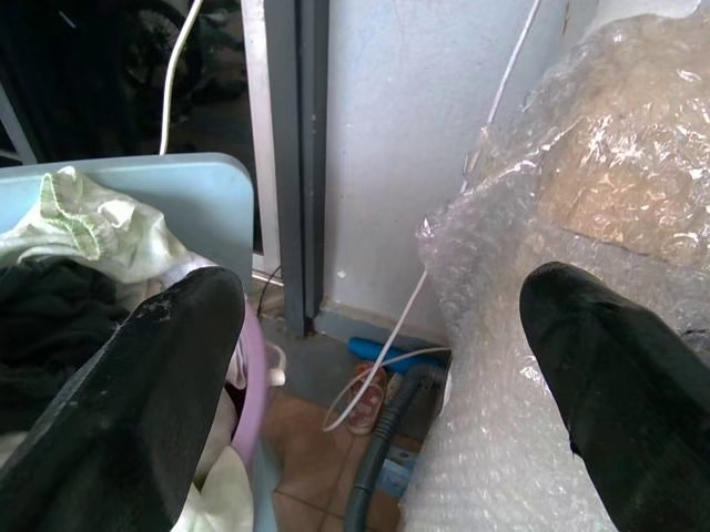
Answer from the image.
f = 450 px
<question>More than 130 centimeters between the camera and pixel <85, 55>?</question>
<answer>no</answer>
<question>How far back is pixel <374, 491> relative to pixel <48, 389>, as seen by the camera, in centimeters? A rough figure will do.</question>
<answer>~59 centimeters</answer>
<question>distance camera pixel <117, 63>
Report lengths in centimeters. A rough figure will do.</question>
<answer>~97 centimeters</answer>
